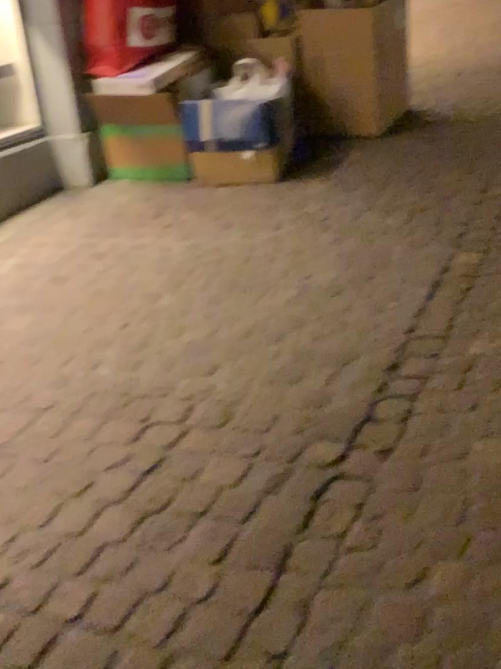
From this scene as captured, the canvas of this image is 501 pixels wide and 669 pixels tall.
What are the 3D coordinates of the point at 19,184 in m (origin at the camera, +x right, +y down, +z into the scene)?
(-1.05, -0.68, 4.38)

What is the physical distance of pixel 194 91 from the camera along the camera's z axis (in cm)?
432

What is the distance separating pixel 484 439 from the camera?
7.29 feet

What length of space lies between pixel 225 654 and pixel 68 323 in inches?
62.2

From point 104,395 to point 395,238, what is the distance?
1320mm

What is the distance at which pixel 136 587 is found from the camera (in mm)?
1985

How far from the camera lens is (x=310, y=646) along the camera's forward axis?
1769mm

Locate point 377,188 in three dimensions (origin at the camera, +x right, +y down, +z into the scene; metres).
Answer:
(0.54, -0.62, 4.00)

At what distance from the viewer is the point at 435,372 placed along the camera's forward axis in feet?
8.37

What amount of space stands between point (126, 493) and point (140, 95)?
8.05 feet

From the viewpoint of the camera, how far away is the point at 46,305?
3.29 metres

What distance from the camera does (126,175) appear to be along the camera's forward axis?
4426mm

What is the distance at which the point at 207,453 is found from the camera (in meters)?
2.38

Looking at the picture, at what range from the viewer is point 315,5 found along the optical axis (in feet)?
15.2

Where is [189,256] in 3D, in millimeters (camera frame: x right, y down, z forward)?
(-224, -289, 3536)

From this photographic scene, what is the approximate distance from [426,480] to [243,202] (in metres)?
2.15
